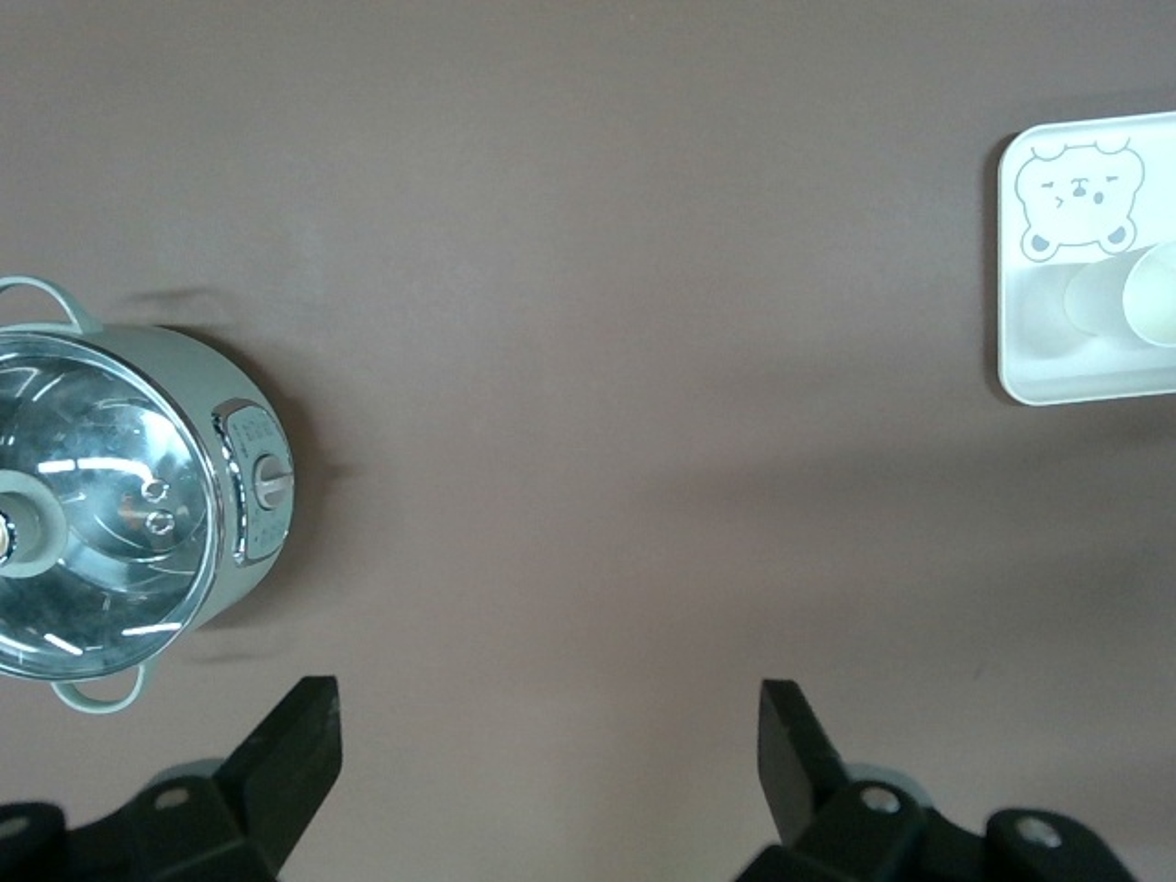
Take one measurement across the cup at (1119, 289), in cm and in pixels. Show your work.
Real span ≈ 6.0 cm
Edge pixels: (1119, 256), (1119, 339)
Apparent span = 339 - 256 = 83 px
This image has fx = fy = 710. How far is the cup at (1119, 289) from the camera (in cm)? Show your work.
Distance from the camera = focal length * real span / apparent span = 710 * 6.0 / 83 = 51.3 cm
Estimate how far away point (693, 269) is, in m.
0.579
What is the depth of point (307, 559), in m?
0.620
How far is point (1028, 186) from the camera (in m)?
0.565
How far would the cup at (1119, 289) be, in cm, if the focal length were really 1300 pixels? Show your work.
Distance from the camera = focal length * real span / apparent span = 1300 * 6.0 / 83 = 94.0 cm
